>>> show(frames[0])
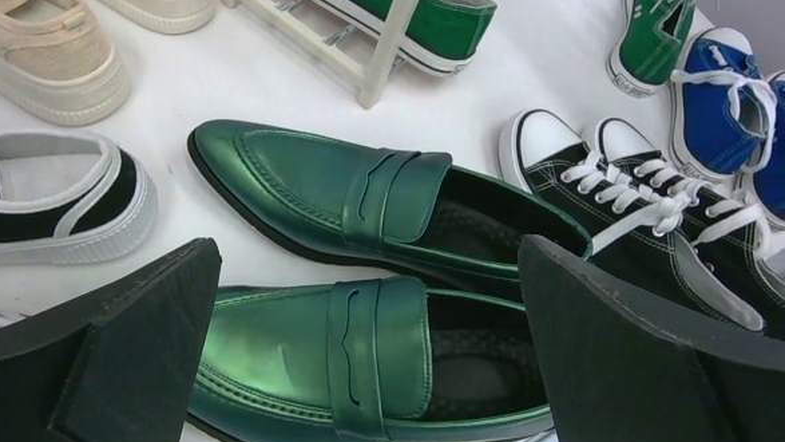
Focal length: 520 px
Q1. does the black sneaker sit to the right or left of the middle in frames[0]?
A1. right

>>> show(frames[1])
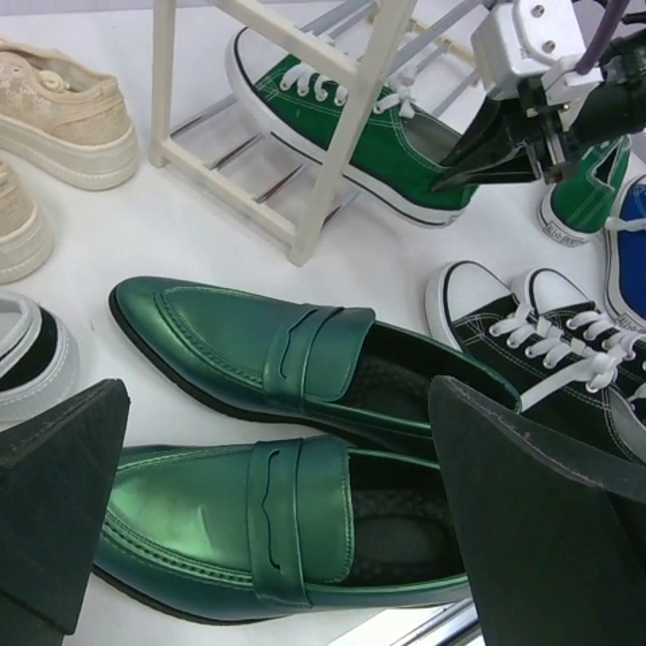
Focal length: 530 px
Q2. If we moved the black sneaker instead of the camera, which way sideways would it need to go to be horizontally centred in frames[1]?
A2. left

